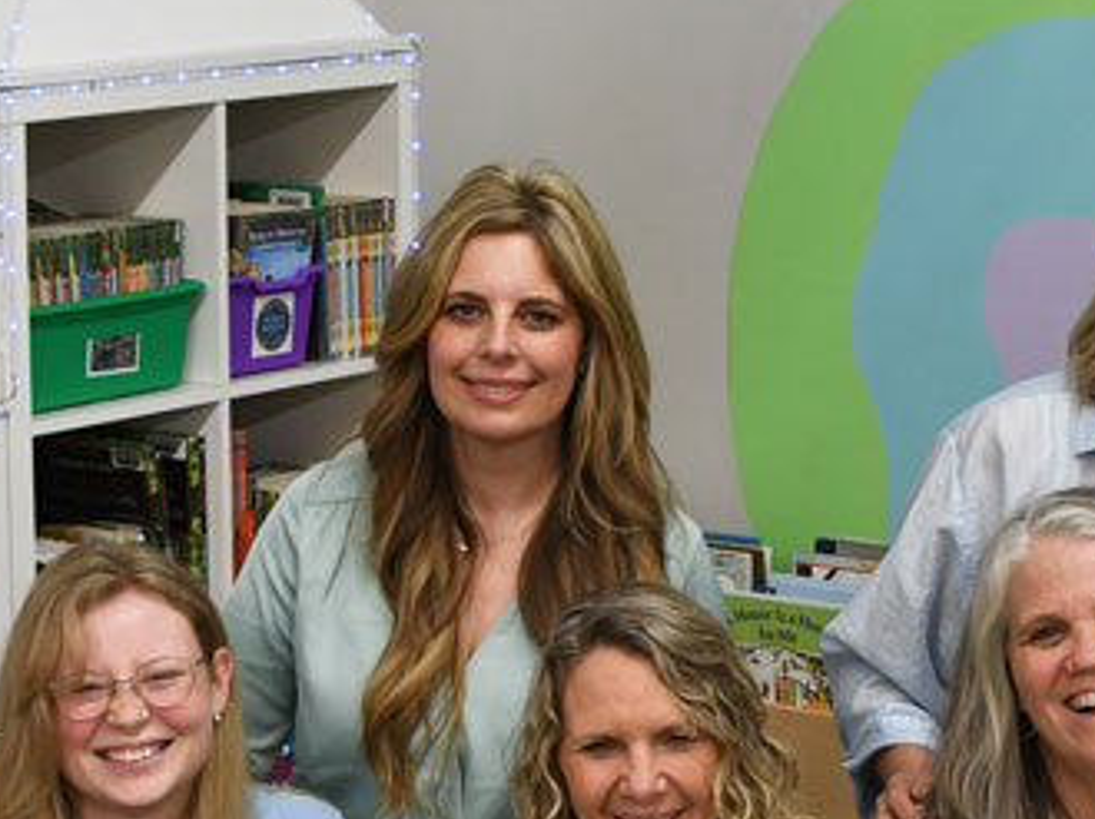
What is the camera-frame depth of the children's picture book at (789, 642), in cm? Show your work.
Edges: (779, 588), (779, 706)
Real size across the line of sight ≈ 15.9 cm
Size in pixels = 706 − 588 = 118 px
Focal length ≈ 3080 px
Distance from the camera = focal length × real size / size in pixels = 3080 × 15.9 / 118 = 415.0 cm
